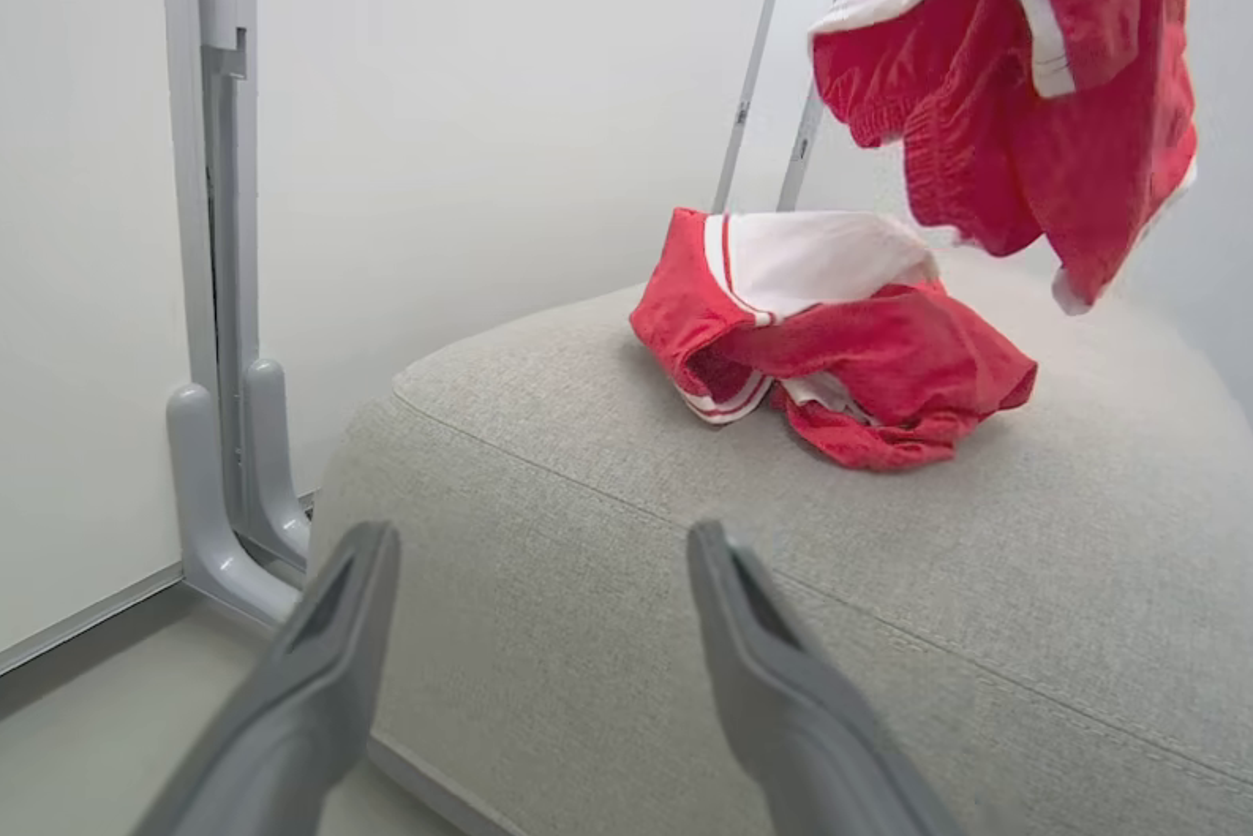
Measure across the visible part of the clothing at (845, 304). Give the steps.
Physical size ≈ 12.2 cm
Edge pixels: (803, 437), (874, 214)
Apparent size = √((874 − 803)² + (437 − 214)²) = 234 px
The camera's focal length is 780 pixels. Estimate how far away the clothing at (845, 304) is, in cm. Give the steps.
Distance from the camera = focal length × physical size ÷ apparent size = 780 × 12.2 ÷ 234 = 40.7 cm
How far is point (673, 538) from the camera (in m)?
0.358
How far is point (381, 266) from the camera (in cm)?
77.3
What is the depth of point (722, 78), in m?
1.298
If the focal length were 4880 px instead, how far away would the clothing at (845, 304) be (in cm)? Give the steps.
Distance from the camera = focal length × physical size ÷ apparent size = 4880 × 12.2 ÷ 234 = 254.4 cm
